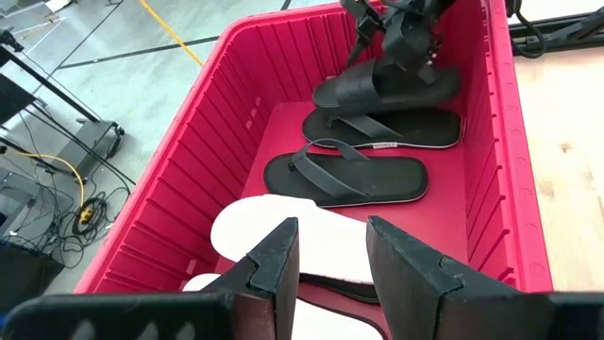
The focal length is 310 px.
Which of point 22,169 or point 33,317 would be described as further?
point 22,169

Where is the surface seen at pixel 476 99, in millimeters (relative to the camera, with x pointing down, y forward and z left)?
(-98, 408, -231)

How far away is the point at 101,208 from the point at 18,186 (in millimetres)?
601

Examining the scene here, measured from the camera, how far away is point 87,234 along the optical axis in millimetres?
2005

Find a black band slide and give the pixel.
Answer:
(387, 90)

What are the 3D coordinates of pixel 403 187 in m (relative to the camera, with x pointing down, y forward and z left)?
(0.024, 0.492, -0.159)

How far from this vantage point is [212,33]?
2.920 meters

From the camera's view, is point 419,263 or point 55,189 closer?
point 419,263

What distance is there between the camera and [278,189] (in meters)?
0.567

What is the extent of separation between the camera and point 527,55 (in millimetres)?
562

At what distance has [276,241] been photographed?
83 millimetres

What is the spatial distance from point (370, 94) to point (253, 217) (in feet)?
0.888

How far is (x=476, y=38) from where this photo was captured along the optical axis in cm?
42.7

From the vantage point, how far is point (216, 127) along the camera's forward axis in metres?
0.536

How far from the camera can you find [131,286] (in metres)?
0.376

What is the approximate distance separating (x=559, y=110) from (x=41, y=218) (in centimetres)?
283.2

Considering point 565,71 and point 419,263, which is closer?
point 419,263

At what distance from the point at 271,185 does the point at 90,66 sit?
412.6cm
